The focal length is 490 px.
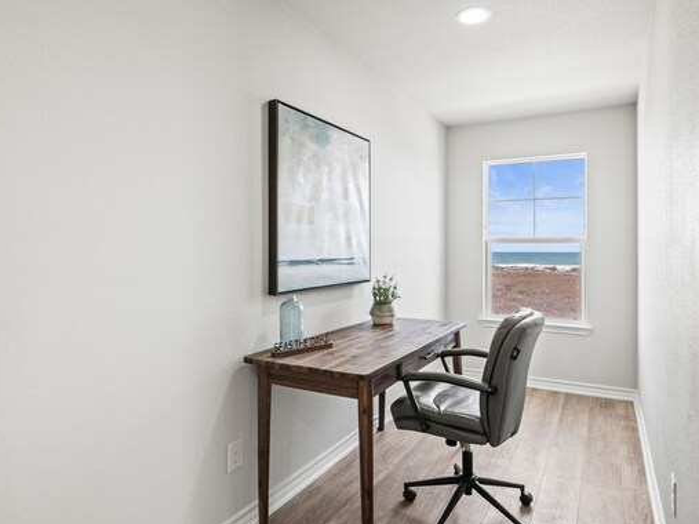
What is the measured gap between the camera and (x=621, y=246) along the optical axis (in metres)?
4.11

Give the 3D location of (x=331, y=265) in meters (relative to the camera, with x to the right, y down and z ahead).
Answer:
(-0.10, 0.02, 2.77)

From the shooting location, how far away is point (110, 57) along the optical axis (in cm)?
165

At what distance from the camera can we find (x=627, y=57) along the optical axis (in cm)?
304

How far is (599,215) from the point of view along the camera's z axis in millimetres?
4193

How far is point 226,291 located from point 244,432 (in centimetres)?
65

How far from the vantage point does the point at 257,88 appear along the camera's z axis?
7.49ft

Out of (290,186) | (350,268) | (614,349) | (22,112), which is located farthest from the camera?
(614,349)

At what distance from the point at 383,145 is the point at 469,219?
161cm

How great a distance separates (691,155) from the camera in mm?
1380

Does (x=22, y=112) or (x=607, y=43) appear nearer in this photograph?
(x=22, y=112)

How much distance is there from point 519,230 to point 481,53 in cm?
200

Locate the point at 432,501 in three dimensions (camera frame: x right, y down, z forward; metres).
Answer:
(0.42, 1.20, 2.46)

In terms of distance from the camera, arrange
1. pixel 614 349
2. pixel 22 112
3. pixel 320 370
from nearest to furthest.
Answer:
pixel 22 112 → pixel 320 370 → pixel 614 349

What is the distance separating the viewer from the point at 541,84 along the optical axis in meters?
3.57

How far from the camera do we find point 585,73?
3344mm

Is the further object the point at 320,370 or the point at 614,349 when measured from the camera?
the point at 614,349

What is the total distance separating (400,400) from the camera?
2.37 metres

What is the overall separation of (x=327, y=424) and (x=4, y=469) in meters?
1.70

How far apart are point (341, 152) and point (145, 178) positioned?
1.32 m

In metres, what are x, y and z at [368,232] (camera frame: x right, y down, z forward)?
(0.13, -0.20, 3.19)

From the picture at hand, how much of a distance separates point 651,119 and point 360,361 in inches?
78.0

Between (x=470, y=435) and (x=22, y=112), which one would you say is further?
(x=470, y=435)
